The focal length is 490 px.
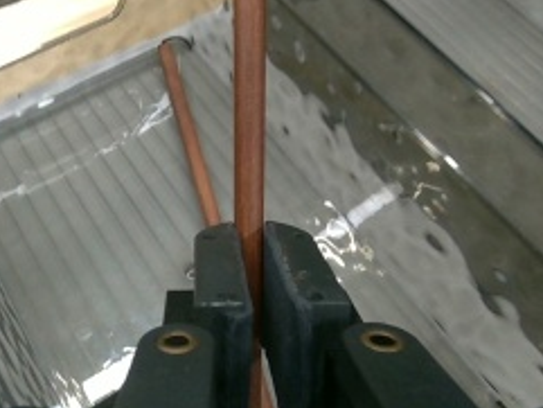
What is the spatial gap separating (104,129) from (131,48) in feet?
0.171

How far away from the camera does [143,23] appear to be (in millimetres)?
260

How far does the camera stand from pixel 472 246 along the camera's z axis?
175mm

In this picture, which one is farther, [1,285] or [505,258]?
[1,285]

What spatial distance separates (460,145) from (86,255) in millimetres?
163

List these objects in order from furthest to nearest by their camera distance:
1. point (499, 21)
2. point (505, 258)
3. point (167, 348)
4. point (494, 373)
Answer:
1. point (499, 21)
2. point (494, 373)
3. point (505, 258)
4. point (167, 348)

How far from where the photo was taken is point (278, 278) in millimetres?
85

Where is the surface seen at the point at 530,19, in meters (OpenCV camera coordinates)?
(0.154, -0.111, 0.321)

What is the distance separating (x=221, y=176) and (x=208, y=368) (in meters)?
0.183

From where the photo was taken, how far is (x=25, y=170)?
23.1 centimetres

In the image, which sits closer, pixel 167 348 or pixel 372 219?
pixel 167 348

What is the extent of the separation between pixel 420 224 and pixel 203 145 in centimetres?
11.3

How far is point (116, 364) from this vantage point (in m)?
0.192

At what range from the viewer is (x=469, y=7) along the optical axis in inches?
12.66

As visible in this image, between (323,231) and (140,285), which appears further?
(323,231)

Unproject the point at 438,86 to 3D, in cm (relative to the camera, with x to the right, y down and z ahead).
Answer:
(6.2, -4.4, 19.8)

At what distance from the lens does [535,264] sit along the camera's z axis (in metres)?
0.157

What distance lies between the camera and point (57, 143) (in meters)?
0.240

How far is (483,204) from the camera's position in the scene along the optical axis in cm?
16.3

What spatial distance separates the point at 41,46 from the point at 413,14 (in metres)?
0.216

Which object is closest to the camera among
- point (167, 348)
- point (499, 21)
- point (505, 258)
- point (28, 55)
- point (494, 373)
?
point (167, 348)

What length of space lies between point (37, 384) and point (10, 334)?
0.070 ft

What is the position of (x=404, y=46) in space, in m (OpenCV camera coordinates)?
(0.051, -0.061, 0.202)
